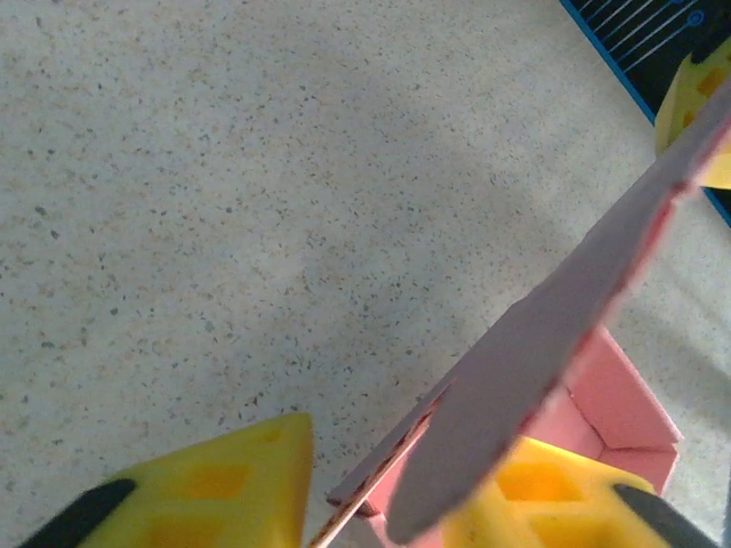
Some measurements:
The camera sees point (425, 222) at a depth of 30.0 cm.
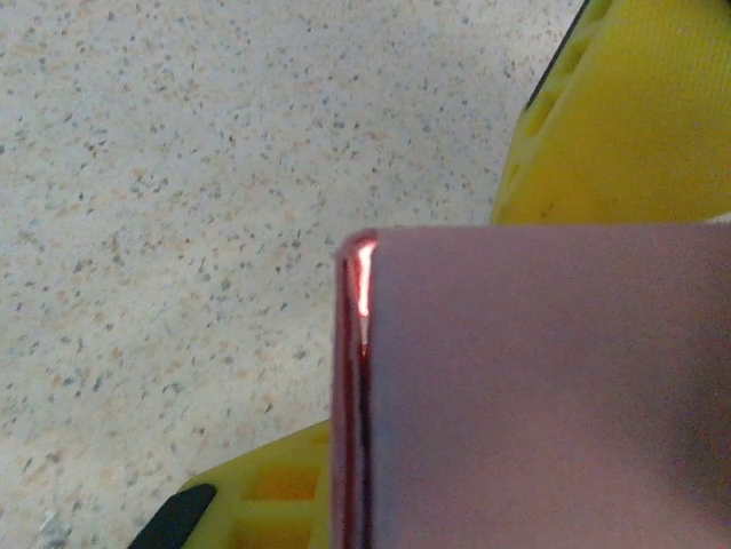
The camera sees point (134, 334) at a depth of 14.1 cm.
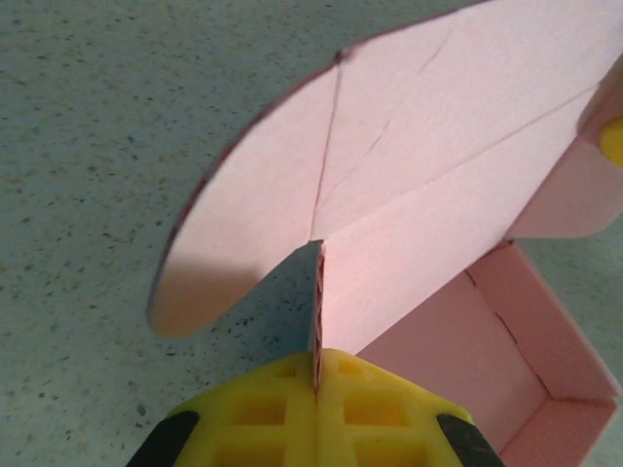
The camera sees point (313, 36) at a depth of 28.5 cm.
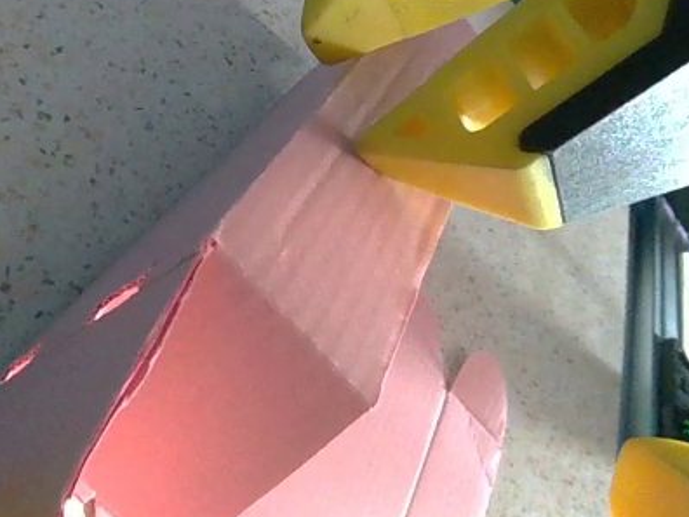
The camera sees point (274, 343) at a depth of 10.8 cm.
